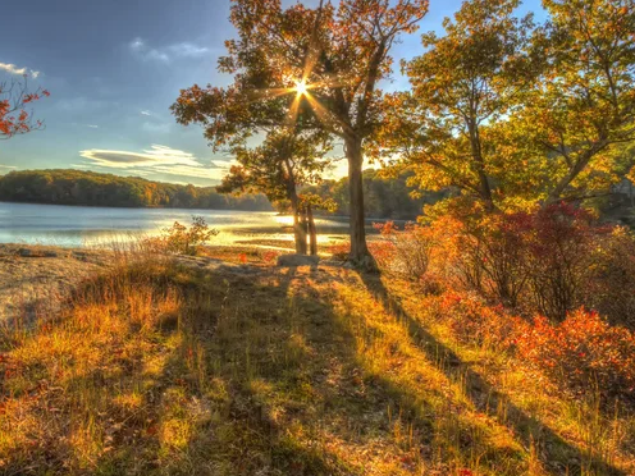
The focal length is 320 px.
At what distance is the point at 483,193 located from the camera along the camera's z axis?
47.0 feet

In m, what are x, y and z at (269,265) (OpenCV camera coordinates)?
(-1.91, 1.07, 12.40)

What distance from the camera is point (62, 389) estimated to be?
316cm

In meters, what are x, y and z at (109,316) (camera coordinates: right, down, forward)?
(-3.28, 1.24, 4.86)

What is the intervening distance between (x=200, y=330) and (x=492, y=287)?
23.5ft

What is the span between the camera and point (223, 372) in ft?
13.0

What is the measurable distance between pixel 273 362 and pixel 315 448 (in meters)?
1.64

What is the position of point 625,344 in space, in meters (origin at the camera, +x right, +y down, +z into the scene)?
(3.73, 1.30, 4.18)

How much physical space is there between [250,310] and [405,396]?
3.41m

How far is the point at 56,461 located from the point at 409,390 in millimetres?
3465

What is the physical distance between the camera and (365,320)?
633cm

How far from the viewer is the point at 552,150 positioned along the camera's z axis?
13.5 meters

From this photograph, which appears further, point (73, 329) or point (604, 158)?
point (604, 158)

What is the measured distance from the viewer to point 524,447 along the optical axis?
314 cm

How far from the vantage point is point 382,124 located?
36.7 feet

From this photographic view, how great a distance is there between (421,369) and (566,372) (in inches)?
66.2

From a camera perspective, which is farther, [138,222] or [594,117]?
[138,222]

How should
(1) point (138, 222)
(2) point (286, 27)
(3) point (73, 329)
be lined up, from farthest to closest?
(1) point (138, 222), (2) point (286, 27), (3) point (73, 329)

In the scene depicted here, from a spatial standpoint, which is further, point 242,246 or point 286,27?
point 242,246

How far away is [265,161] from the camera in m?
17.7

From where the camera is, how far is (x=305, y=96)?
11.6 meters

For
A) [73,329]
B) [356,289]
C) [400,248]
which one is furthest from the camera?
[400,248]

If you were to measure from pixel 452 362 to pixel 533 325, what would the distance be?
248 centimetres
